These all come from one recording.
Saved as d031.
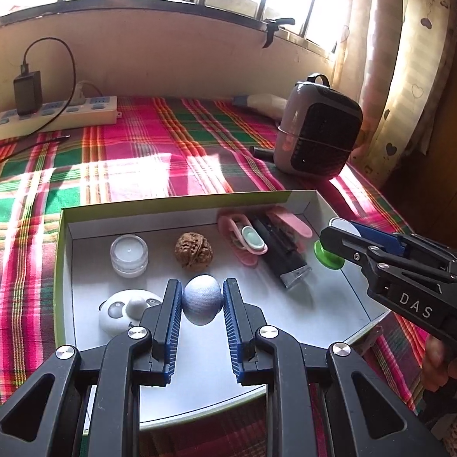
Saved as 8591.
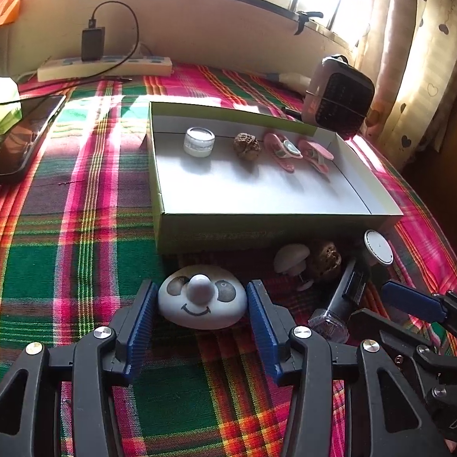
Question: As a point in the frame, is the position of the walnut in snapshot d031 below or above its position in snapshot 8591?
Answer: Below

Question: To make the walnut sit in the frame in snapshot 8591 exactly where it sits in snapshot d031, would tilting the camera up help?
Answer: Yes

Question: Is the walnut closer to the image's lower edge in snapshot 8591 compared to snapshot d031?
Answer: No

